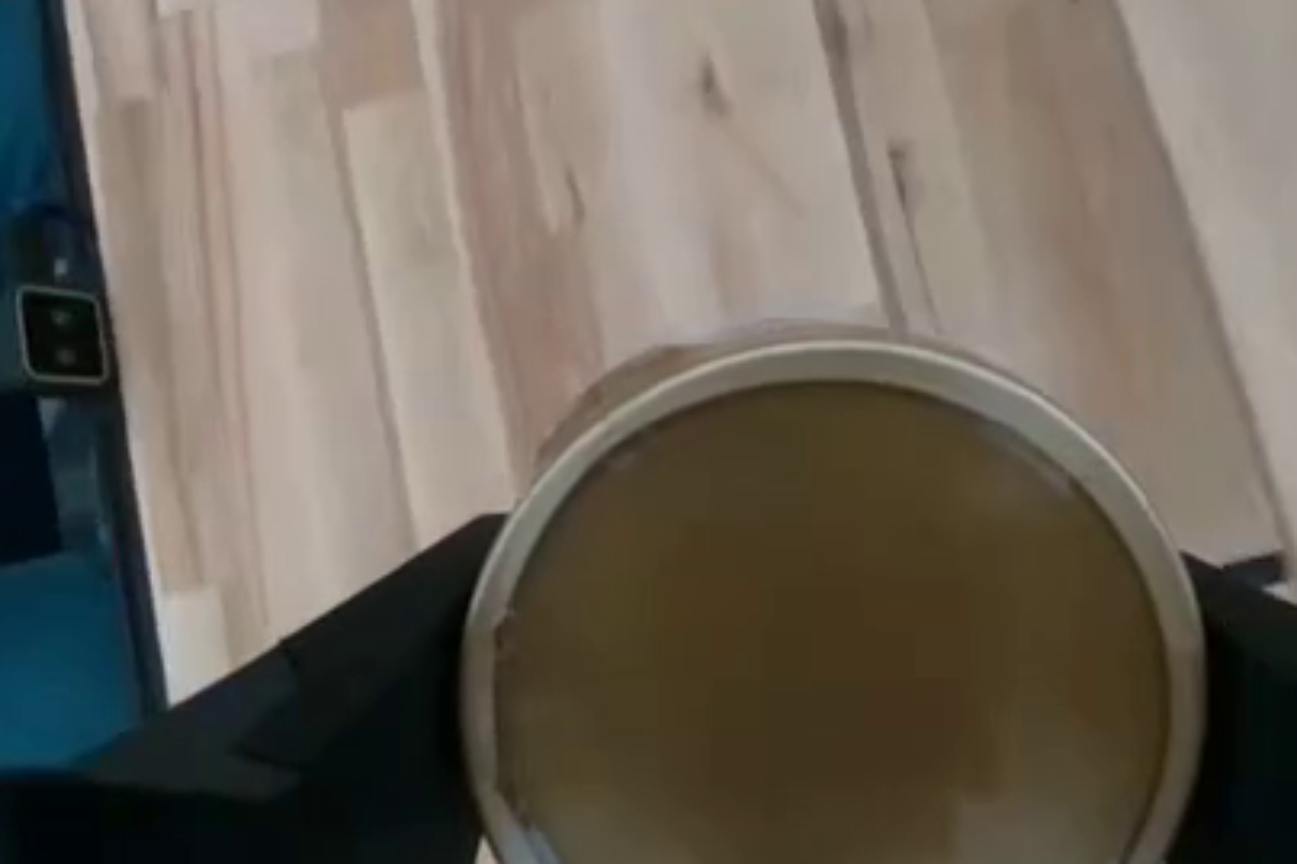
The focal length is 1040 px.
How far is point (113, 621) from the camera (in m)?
0.53
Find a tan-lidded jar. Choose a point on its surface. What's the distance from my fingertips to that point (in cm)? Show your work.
Where the fingertips would meet: at (815, 568), depth: about 10.9 cm
Tan-lidded jar: at (833, 653), depth: about 8.2 cm
Ahead = object depth - fingertip depth = 8.2 - 10.9 = -2.7 cm
Right of the fingertips: about -0.1 cm
Down from the fingertips: about 0.2 cm
Total distance = sqrt(ahead^2 + right^2 + down^2) = sqrt((-2.7)^2 + (-0.1)^2 + 0.2^2) = 2.7 cm
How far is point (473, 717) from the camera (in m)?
0.08
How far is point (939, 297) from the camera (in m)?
0.42
